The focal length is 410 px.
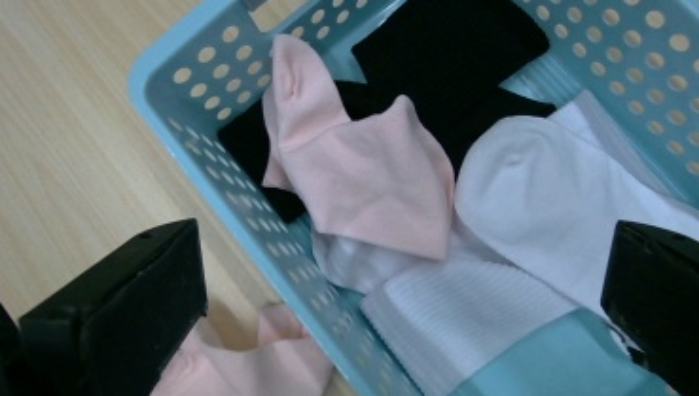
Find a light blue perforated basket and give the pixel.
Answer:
(163, 44)

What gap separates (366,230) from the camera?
8.41 inches

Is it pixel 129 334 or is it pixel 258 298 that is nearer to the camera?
pixel 129 334

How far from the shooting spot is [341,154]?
211 millimetres

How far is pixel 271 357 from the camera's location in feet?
0.70

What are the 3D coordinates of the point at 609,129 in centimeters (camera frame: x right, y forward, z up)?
(15.1, 23.2, 4.0)

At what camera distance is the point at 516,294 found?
21.5 cm

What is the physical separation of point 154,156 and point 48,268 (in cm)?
9.5

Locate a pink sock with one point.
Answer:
[370,173]

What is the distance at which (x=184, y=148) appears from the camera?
17.8 cm

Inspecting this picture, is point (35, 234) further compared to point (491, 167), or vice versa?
point (35, 234)

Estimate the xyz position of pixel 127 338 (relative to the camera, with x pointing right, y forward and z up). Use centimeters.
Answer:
(-3.4, 6.4, -2.1)

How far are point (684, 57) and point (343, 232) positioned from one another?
0.18m

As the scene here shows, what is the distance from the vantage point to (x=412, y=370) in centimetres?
22.0

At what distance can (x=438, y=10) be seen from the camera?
23.9 centimetres

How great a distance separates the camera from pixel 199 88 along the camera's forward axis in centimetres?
21.1

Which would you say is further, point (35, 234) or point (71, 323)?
point (35, 234)

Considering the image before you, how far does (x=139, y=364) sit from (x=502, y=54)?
0.769 feet
